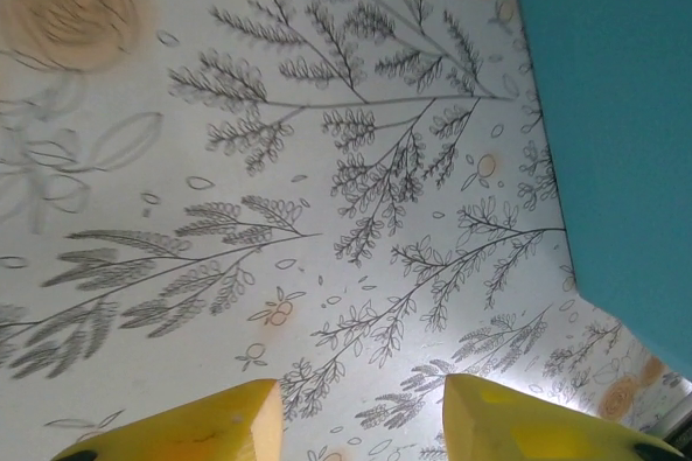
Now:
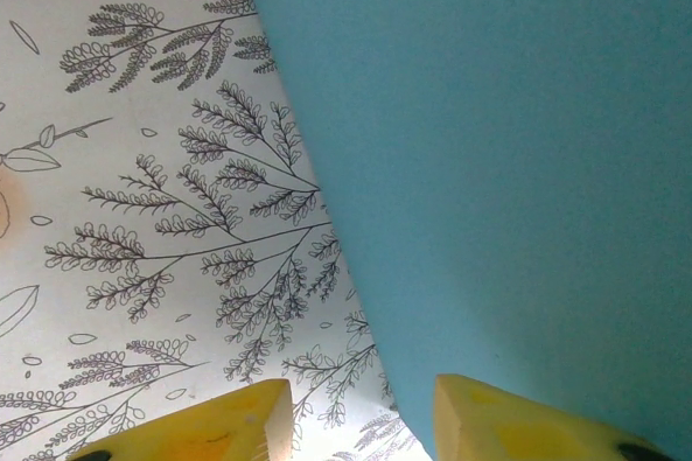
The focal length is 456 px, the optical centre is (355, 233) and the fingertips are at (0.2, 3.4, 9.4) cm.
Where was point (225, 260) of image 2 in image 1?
[346, 120]
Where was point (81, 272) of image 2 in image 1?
[203, 107]
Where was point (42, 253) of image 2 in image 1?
[166, 77]
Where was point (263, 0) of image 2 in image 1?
out of view
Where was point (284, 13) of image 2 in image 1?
out of view
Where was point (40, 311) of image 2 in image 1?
[161, 143]
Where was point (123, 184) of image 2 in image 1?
[250, 11]
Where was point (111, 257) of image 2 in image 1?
[233, 95]
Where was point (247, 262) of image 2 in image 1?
[368, 126]
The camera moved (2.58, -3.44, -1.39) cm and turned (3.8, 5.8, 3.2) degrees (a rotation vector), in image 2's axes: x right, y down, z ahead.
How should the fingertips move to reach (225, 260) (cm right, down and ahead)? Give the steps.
Same point in image 1: (346, 120)
Lens distortion: small
With the camera's turn undone = (346, 120) rotated by (-3.8, -5.8, -3.2) degrees = (295, 153)
Parallax in y = 153 - 260 = -107 px
Pixels from centre = 153 - 233 = -80 px
Depth = (focal length × move down - pixels from centre × move ahead) / parallax = (456 × (-3.44) - (-80) × (-1.39)) / (-107) = (-1568.64 - 111.2) / (-107) = -1679.84 / (-107) = 15.7 cm
Right of the camera = (x - centre x) × depth / focal length = (225 - 355) × 15.7 / 456 = -4.5 cm
Down from the camera = (y - centre y) × depth / focal length = (260 - 233) × 15.7 / 456 = 0.9 cm
From the fingertips = (right, down, depth) - fingertips = (-4.5, 0.9, 15.7) - (0.2, 3.4, 9.4) = (-4.7, -2.5, 6.3) cm
Between the fingers? no
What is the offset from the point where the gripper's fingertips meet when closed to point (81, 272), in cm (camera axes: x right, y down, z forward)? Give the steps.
Same point in image 1: (203, 107)
Lens distortion: small
With the camera's turn undone = (203, 107) rotated by (-3.8, -5.8, -3.2) degrees = (146, 145)
Parallax in y = 145 - 272 = -127 px
Pixels from centre = 145 - 233 = -88 px
Depth = (focal length × move down - pixels from centre × move ahead) / parallax = (456 × (-3.44) - (-88) × (-1.39)) / (-127) = (-1568.64 - 122.32) / (-127) = -1690.96 / (-127) = 13.3 cm
Right of the camera = (x - centre x) × depth / focal length = (81 - 355) × 13.3 / 456 = -8.0 cm
Down from the camera = (y - centre y) × depth / focal length = (272 - 233) × 13.3 / 456 = 1.1 cm
From the fingertips = (right, down, depth) - fingertips = (-8.0, 1.1, 13.3) - (0.2, 3.4, 9.4) = (-8.2, -2.3, 3.9) cm
Between the fingers? no
